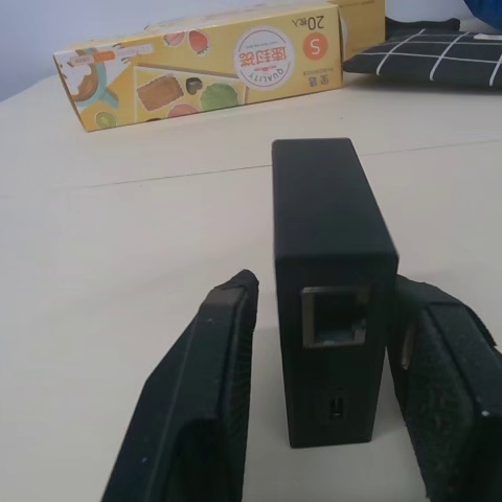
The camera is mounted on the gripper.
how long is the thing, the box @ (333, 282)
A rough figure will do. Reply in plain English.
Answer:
The object referred to as the box @ (333, 282) is roughly 0.08 metres long.
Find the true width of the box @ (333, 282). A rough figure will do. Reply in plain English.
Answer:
The estimated width of the box @ (333, 282) is 0.02 metres.
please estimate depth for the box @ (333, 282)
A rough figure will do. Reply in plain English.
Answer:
The camera's distance to the box @ (333, 282) comes out to 0.07 metres.
